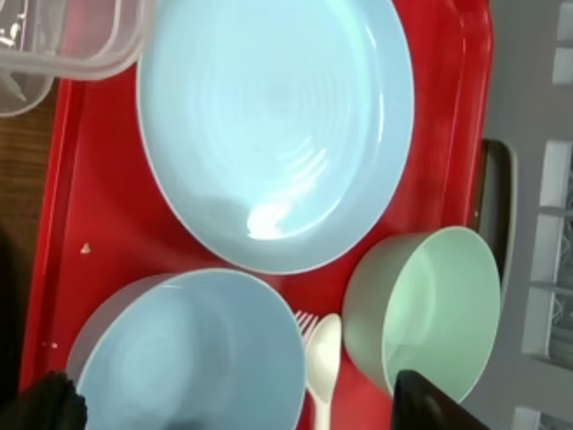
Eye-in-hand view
* **pixel (490, 295) camera depth:** 39.3cm.
* **Distance (pixel (6, 44), pixel (380, 422)):** 33.0cm.
* **Euclidean pixel (490, 295)–pixel (108, 371):** 25.7cm.
* **farther object (pixel (6, 44) | pixel (474, 199)):** Pixel (474, 199).
* **pixel (399, 228) observed depth:** 39.2cm.
